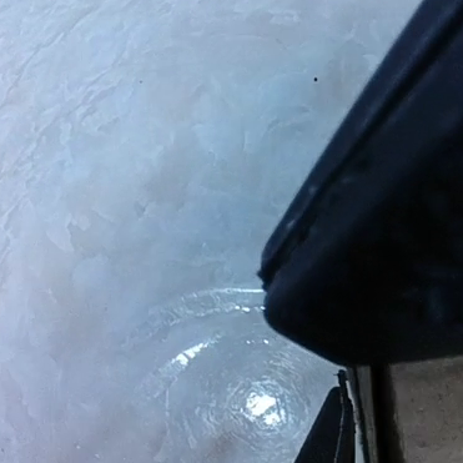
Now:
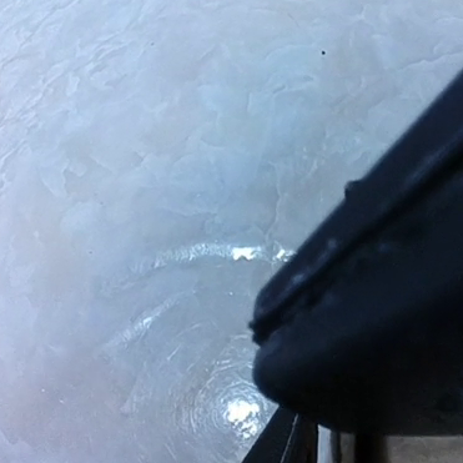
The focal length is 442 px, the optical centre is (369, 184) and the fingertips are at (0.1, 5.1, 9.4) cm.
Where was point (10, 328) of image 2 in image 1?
[37, 388]
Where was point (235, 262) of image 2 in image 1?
[249, 311]
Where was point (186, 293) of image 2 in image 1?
[205, 344]
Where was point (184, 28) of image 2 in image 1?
[171, 62]
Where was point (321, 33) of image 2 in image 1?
[311, 57]
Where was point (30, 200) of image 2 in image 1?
[39, 256]
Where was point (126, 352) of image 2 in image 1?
[154, 404]
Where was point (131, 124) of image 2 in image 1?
[129, 171]
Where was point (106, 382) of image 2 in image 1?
[138, 434]
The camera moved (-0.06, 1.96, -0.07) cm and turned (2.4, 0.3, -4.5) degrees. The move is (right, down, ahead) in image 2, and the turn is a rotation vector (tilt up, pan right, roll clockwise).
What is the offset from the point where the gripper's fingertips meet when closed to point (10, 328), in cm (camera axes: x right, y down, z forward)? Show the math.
Same point in image 1: (37, 388)
Lens distortion: too large to triangulate
Depth by eye ≈ 12.3 cm
Right of the camera ≈ -13.7 cm
Down from the camera ≈ 5.5 cm
Offset = (right, down, depth) - fingertips = (-13.7, 5.5, 12.3) - (0.1, 5.1, 9.4) = (-13.8, 0.4, 2.9) cm
Between the fingers? no
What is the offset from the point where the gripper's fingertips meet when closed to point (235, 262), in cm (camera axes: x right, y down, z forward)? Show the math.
Same point in image 1: (249, 311)
Lens distortion: significant, but it mostly cancels in the depth
Without the rotation = (249, 311) rotated by (-2.4, -0.3, 4.5) degrees = (235, 321)
Parallax in y = 321 - 262 = 59 px
Pixels from centre = 321 - 184 = 137 px
Depth = (focal length * move down - pixels from centre * move ahead) / parallax = (442 * 1.96 - 137 * (-0.07)) / 59 = (866.32 - (-9.59)) / 59 = 875.91 / 59 = 14.8 cm
Right of the camera ≈ -4.7 cm
Down from the camera ≈ 2.7 cm
Offset = (right, down, depth) - fingertips = (-4.7, 2.7, 14.8) - (0.1, 5.1, 9.4) = (-4.8, -2.4, 5.4) cm
Between the fingers? no
